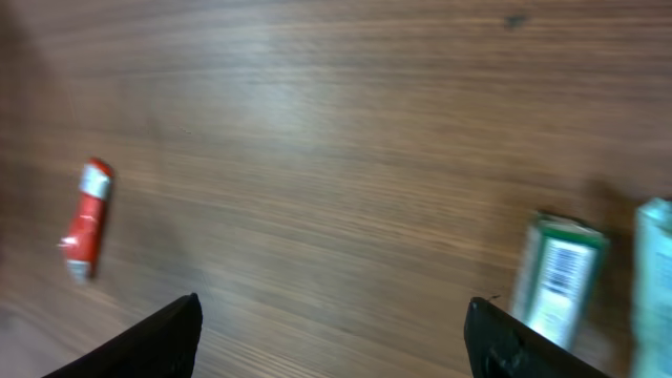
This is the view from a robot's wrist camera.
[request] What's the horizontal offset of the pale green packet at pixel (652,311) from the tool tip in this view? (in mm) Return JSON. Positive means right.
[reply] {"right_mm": 148}
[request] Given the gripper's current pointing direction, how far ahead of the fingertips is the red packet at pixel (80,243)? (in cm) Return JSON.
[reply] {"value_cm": 22}
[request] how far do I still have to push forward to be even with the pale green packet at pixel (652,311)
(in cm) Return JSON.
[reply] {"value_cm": 5}
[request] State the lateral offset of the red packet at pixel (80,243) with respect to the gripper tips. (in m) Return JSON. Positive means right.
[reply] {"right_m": -0.27}
